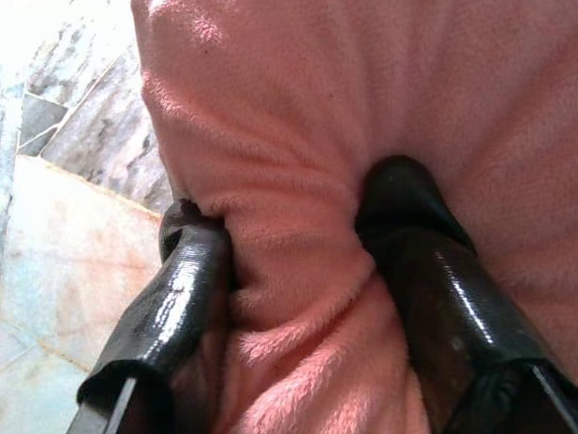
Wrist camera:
Operator: Estimate the true distance between the spot at pixel (412,78) and the spot at pixel (540,30).
Robot: 2.4 cm
Operator: In this picture, how far from the camera is the spot at pixel (250,52)?
Robot: 7.5 cm
Operator: How far away from the viewer does the spot at pixel (540,30) sit?
Robot: 7.1 cm
Operator: How much distance separates the camera from the spot at pixel (407,29)?
Robot: 7.6 cm
Operator: What's the camera depth reading for the spot at pixel (377,96)?
Robot: 8.4 cm
